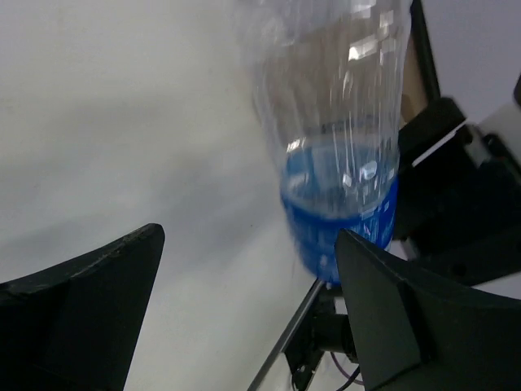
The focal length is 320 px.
[request] Is the bottle positioned to the left or right of the gripper in this frame?
[reply] To line up with the bottle, the gripper must shift right.
[request] How far back from the lens is the blue label, in metres?
[reply] In this image, the depth of the blue label is roughly 0.170 m.
[request] Looking at the image, how far left or right of the fingertips is the blue label, in metres?
[reply] The sideways correction needed to align the end effector with the blue label is 0.034 m to the right.
[request] What is the remaining forward travel for the fingers to reach the bottle, in metres?
[reply] Along where the gripper points, the separation between its tips and the bottle is 0.037 m.
